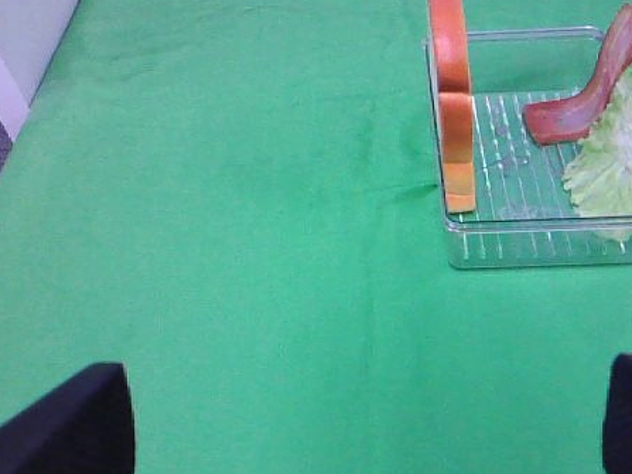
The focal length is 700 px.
[request] Estimate the camera's range to pixel (221, 276).
A) 870 mm
B) 451 mm
[reply] B
[request] Estimate the distance from the camera to pixel (161, 435).
A) 386 mm
B) 731 mm
C) 1385 mm
[reply] A
[request] How much distance separates the camera from pixel (256, 446)?
A) 622 mm
B) 376 mm
[reply] B
[request] Work out how far pixel (619, 140) is from the camera's viewpoint.
A) 450 mm
B) 266 mm
[reply] A
